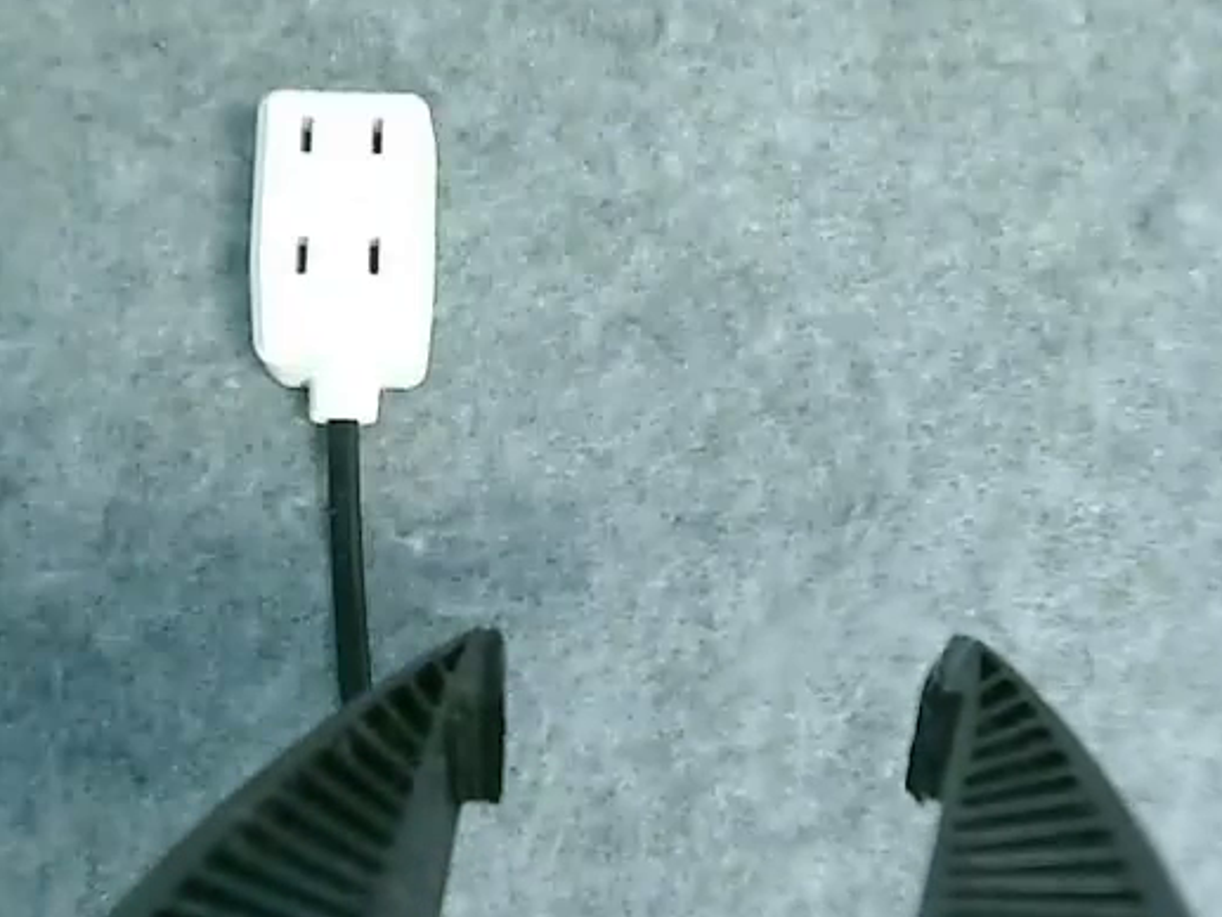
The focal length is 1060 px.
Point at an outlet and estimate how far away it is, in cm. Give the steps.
Pixel: (346, 251)
Edge pixels: (343, 93), (343, 419)
Size in the image = 419 - 93 = 326 px
Real size ≈ 5.5 cm
Depth = focal length * real size / size in the image = 1060 * 5.5 / 326 = 17.9 cm
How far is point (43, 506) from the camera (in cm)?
18.3
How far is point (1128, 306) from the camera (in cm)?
20.3
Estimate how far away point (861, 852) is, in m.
0.178
